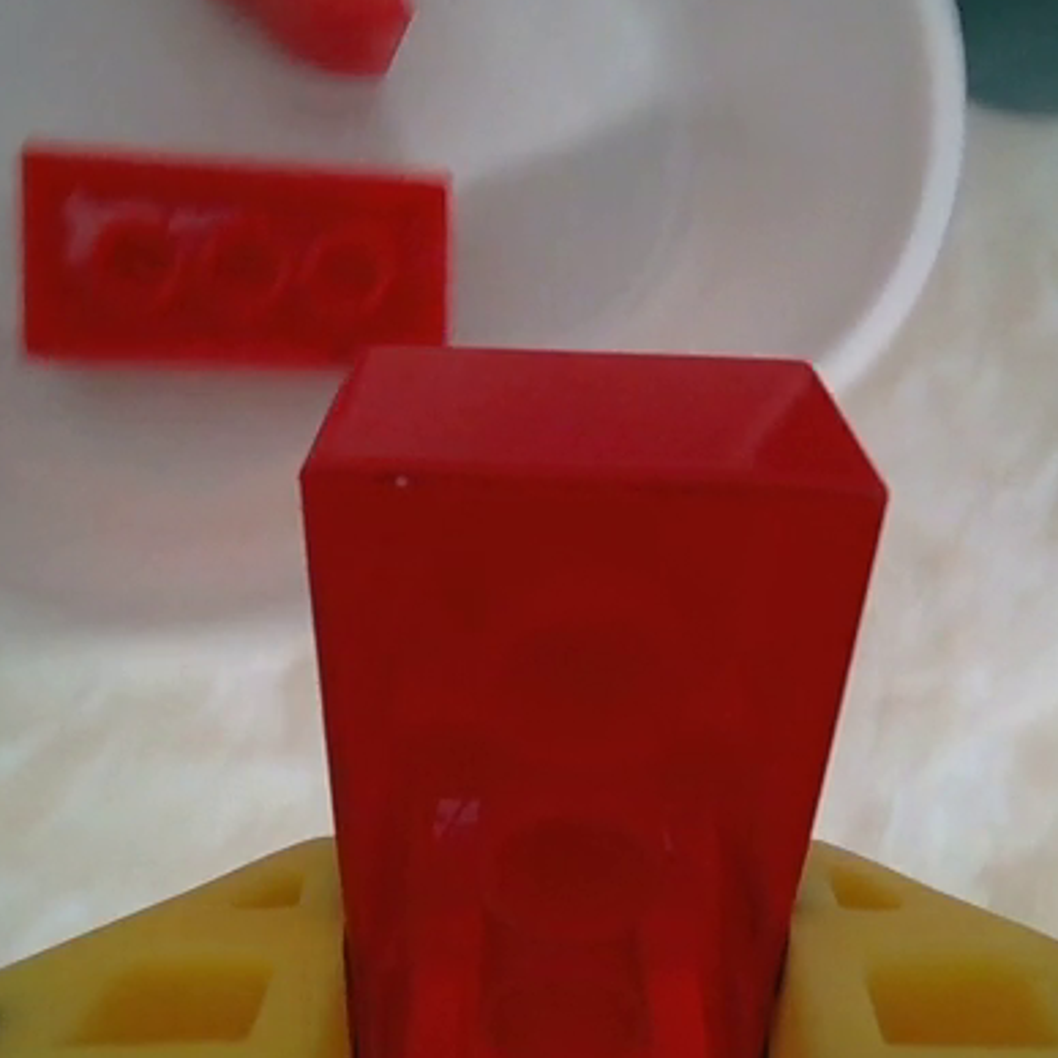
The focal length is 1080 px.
Q1. In the camera image, which way does the gripper travel when it goes straight from the oblong brick at (233, 257) over to the red brick at (587, 721): left or right?
A1. Right.

Q2. Poking the white tray at (901, 203) so it moves toward the image's vertical centre line: right or left side?
A2. Right.

Q3. Knock the red brick at (587, 721) into the oblong brick at (233, 257): which way does the oblong brick at (233, 257) go on camera, left or right?
A3. Left.

Q4. Of the oblong brick at (233, 257) and the red brick at (587, 721), is the red brick at (587, 721) the one that isn't nearer the camera?
A4. No.

Q5. If the robot collected items in top-down order as shown in the photo, which of the oblong brick at (233, 257) or the red brick at (587, 721) would be collected later?
A5. The red brick.

Q6. Which border of the frame, left or right, lies furthest from the white tray at (901, 203)?
A6. Left.

